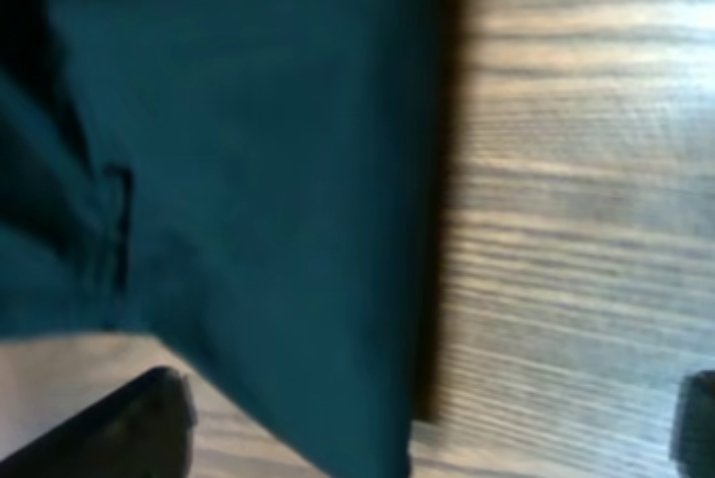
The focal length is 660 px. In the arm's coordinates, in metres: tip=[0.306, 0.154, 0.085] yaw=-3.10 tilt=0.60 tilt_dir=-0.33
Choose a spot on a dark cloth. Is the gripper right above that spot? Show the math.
Dark cloth: pixel (120, 39)
Spot straight below the gripper: (627, 230)
Gap right in the picture ~ -0.200 m
Gap up in the picture ~ 0.044 m
Picture right, in the arm's axes = (cos(yaw), sin(yaw)) = (cos(-3.10), sin(-3.10)) = (-0.999, -0.042)
Picture up, in the arm's axes = (-sin(yaw), cos(yaw)) = (0.042, -0.999)
Move = gap right * picture right + gap up * picture up = -0.200 * (-0.999, -0.042) + 0.044 * (0.042, -0.999) = (0.202, -0.036) m
Goal = tip + move = (0.306, 0.154) + (0.202, -0.036) = (0.508, 0.118) m
Distance to move = sqrt(0.202**2 + (-0.036)**2) = 0.205 m
Lined up (within 0.02 m)? 0.205 >= 0.02, so no
